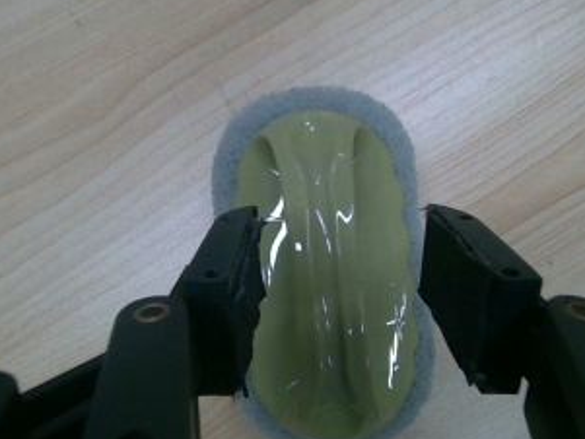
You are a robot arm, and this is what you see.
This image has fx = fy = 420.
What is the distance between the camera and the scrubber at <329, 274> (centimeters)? 13.9 centimetres
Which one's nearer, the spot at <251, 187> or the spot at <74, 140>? the spot at <251, 187>
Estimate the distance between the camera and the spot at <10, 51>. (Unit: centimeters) 19.2 centimetres
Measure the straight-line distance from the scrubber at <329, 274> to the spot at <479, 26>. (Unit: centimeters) 13.4 centimetres
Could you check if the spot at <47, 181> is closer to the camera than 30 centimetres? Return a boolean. true
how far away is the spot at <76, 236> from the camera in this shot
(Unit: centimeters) 18.3 centimetres
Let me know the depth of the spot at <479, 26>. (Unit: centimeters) 18.4 centimetres
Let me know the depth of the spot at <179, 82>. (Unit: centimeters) 18.7 centimetres
